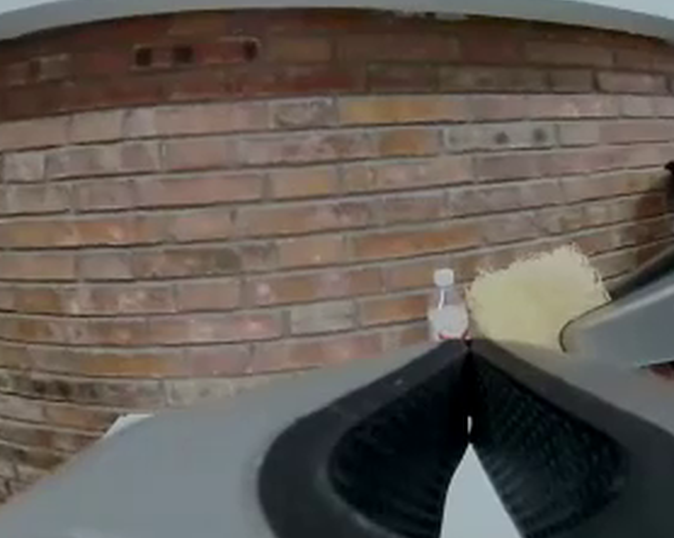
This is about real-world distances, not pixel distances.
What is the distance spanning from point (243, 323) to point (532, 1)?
0.74m

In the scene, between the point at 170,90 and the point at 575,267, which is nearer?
the point at 575,267

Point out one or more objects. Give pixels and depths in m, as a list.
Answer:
- sponge (532, 296): 0.165 m

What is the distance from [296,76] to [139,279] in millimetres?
442

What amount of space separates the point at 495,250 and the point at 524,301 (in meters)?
0.52

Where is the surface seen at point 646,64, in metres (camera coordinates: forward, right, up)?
(0.541, 0.691, 0.446)

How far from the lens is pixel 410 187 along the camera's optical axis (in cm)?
61.7

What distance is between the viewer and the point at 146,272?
25.85 inches

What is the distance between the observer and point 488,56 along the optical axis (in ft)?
1.83

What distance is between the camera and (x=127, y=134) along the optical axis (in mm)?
606

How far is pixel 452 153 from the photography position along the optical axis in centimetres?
60.3

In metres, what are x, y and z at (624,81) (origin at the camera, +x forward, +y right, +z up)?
(0.555, 0.614, 0.391)

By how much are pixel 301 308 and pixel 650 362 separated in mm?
577

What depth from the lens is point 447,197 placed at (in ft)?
2.04

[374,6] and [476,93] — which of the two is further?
[476,93]

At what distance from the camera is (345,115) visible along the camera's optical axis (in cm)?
59.1

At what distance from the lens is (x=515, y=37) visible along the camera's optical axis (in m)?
0.55

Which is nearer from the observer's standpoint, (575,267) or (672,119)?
(575,267)
